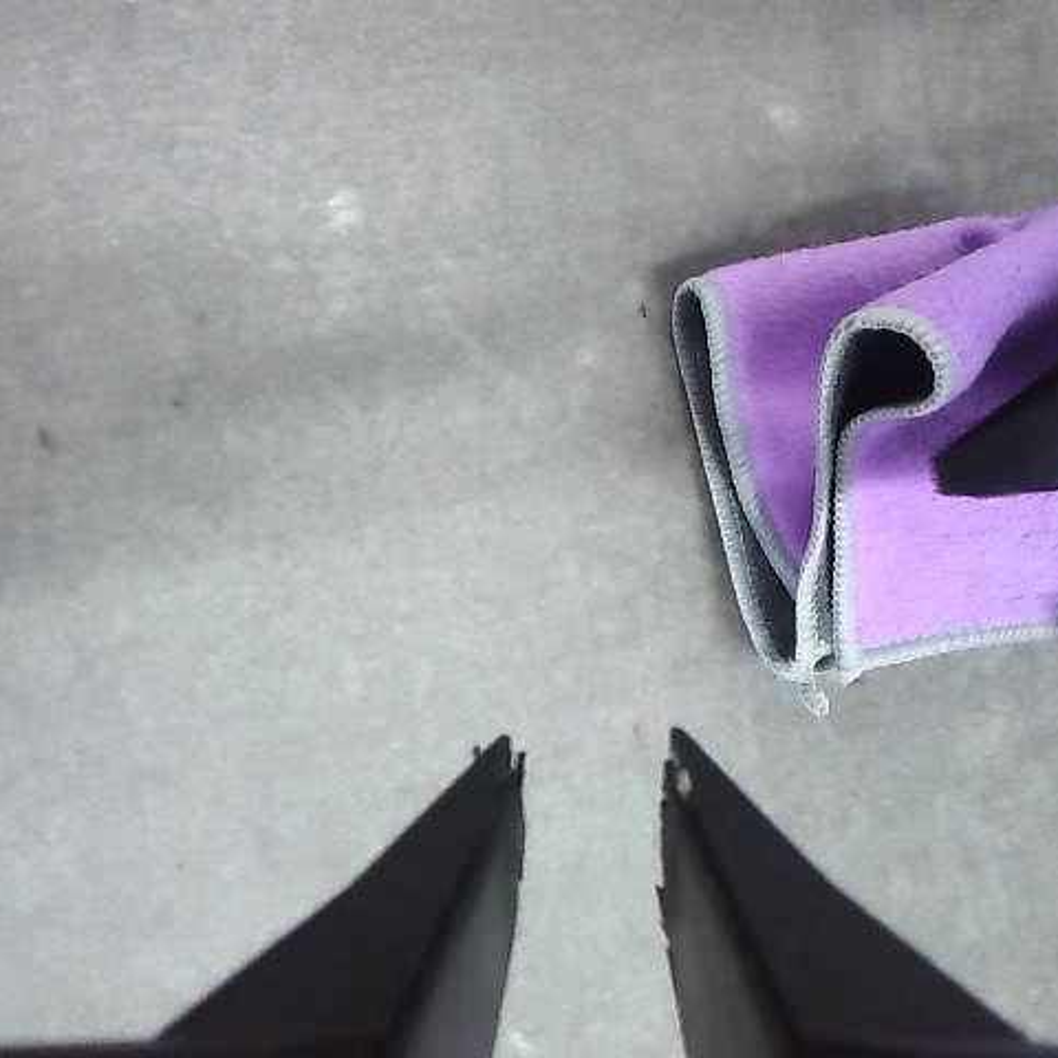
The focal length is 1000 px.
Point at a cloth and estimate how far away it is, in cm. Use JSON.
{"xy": [838, 362], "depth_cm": 23.2}
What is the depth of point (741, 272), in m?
0.262
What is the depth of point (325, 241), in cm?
24.7
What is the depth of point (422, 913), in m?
0.086
